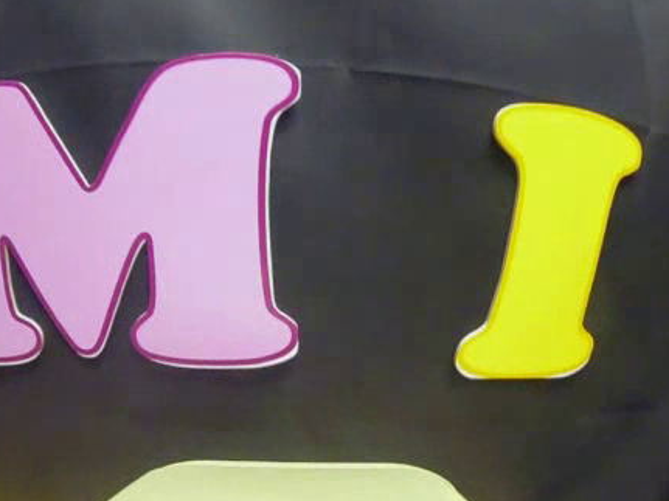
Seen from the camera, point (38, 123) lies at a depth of 35.9 centimeters.
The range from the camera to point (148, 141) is 37.4 centimeters.
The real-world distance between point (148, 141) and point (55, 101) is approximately 9.7 centimeters.
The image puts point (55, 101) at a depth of 35.9 centimeters.
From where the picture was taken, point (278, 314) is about 41.5 centimeters away.
